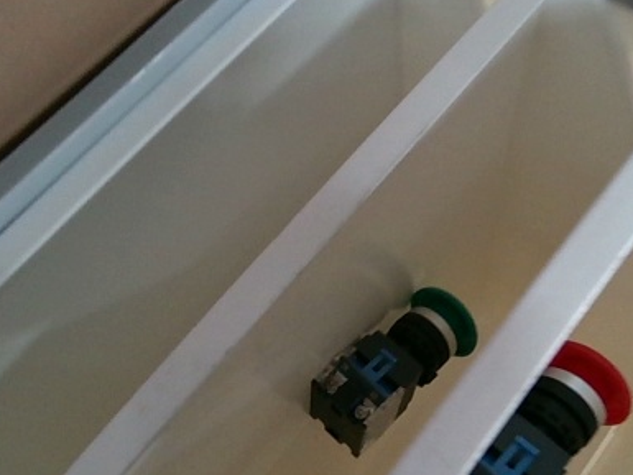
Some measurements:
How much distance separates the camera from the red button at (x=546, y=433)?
~21.2 centimetres
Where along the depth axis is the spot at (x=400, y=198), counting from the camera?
~20.6 centimetres
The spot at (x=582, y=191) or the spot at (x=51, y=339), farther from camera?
The spot at (x=582, y=191)
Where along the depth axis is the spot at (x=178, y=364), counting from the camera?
~16.6 centimetres
